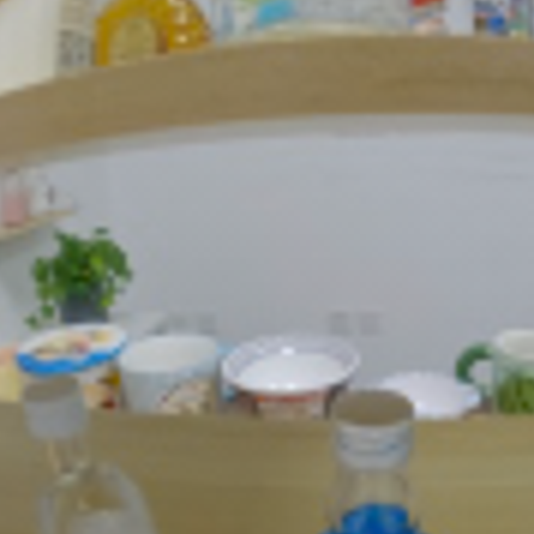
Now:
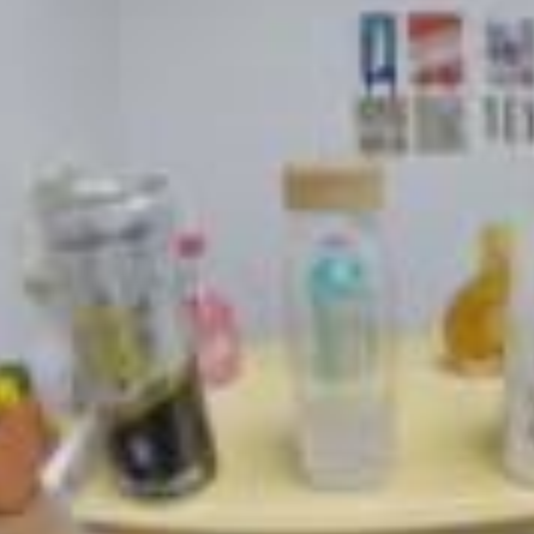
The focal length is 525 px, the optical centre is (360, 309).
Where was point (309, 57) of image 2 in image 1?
hidden
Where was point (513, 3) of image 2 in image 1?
out of view
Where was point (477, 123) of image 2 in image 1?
hidden
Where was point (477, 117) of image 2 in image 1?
hidden
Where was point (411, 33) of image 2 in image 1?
hidden
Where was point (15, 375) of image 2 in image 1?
out of view
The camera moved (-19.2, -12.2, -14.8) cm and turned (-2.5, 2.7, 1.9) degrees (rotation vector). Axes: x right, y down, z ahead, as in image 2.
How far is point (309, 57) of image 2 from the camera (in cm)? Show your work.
Same point in image 1: hidden, so can't triangulate
Depth by eye: about 181.2 cm
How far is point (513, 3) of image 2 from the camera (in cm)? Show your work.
Same point in image 1: out of view, so can't triangulate
Depth by eye: about 173.0 cm
